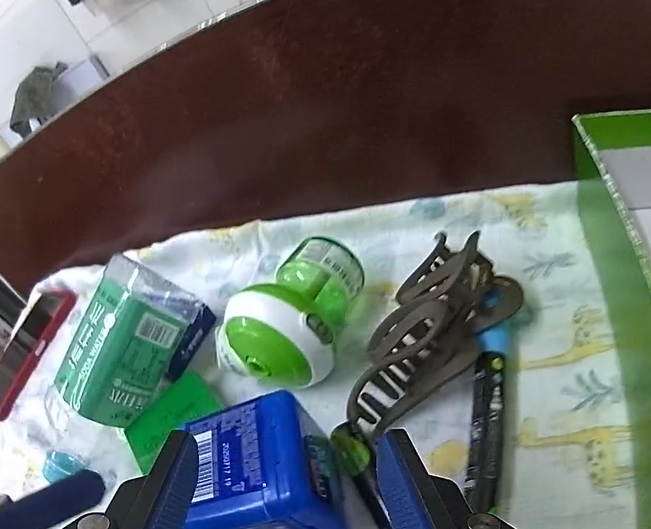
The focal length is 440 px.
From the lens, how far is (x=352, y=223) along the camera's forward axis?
11.57 inches

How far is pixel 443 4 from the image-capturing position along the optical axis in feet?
0.629

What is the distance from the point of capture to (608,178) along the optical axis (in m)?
0.162

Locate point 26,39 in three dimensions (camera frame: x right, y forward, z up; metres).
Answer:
(-0.634, 0.724, 0.531)

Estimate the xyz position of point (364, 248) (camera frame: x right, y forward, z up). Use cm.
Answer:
(2.6, 29.4, 1.1)

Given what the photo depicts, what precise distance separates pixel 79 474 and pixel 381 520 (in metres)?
0.131

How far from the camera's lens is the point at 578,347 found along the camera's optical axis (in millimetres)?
188

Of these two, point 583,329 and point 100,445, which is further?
point 100,445

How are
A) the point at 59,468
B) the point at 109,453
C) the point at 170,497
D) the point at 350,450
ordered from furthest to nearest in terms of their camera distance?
1. the point at 109,453
2. the point at 59,468
3. the point at 350,450
4. the point at 170,497

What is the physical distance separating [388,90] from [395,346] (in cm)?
13.9

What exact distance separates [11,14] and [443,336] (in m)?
1.057

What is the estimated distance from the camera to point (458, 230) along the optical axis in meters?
0.270

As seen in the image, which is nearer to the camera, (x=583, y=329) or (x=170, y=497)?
(x=170, y=497)

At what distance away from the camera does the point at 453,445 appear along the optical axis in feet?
0.589

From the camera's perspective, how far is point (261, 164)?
0.285 metres

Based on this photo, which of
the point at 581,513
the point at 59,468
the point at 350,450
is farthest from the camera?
the point at 59,468

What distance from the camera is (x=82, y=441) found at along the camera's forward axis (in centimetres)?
26.5

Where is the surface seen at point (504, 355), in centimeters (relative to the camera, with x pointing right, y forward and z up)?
(8.2, 18.7, -3.9)

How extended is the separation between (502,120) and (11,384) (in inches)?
18.58

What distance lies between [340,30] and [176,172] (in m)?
0.156

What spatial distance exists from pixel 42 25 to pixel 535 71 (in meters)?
0.957

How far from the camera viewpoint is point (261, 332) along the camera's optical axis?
0.200m

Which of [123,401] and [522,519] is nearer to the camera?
[522,519]
